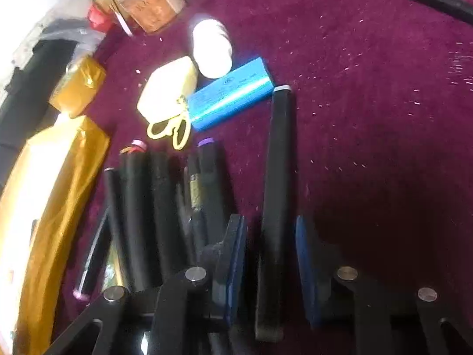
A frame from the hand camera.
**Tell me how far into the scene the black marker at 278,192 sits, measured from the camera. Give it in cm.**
13.7

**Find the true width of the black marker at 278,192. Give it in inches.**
0.7

